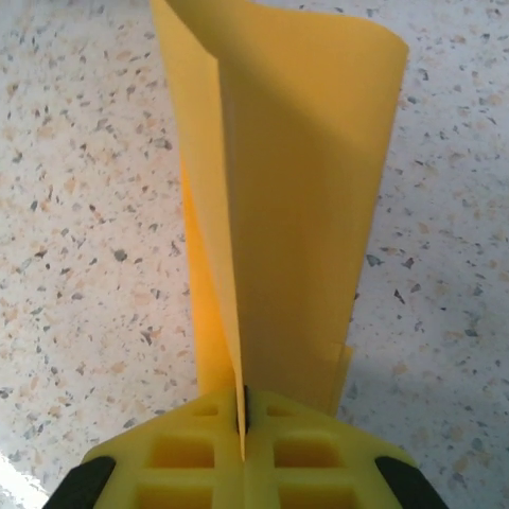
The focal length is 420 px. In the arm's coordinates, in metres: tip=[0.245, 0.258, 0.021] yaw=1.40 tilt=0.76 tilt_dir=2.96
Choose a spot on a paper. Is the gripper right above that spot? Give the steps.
Paper: pixel (284, 94)
Going straight down, the gripper lands at: (243, 409)
Offset right in the picture ≈ 0.014 m
Offset up in the picture ≈ 0.092 m
Picture right, in the arm's axes = (cos(yaw), sin(yaw)) = (cos(1.40), sin(1.40)) = (0.170, 0.985)
Picture up, in the arm's axes = (-sin(yaw), cos(yaw)) = (-0.985, 0.170)
Move = offset right × picture right + offset up × picture up = 0.014 × (0.170, 0.985) + 0.092 × (-0.985, 0.170) = (-0.088, 0.029) m
Goal = tip + move = (0.245, 0.258) + (-0.088, 0.029) = (0.157, 0.287) m
Length of the move = √((-0.088)² + 0.029²) = 0.093 m
Lined up (within 0.02 m)? 0.093 ≥ 0.02, so no
